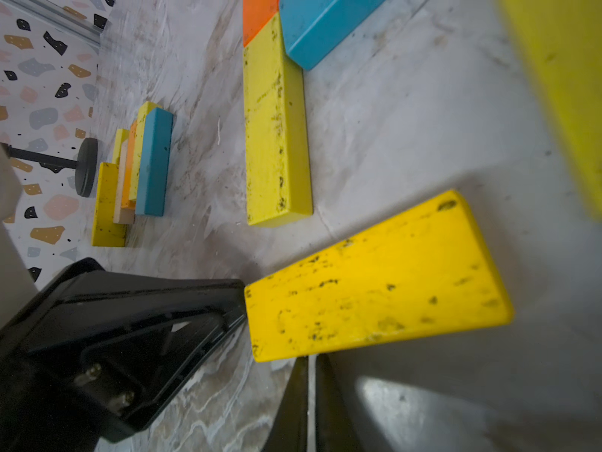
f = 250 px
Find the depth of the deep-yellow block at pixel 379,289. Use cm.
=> I'd say 6.9 cm.
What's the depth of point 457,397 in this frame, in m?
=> Somewhere near 0.067 m.
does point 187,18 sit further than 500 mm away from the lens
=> no
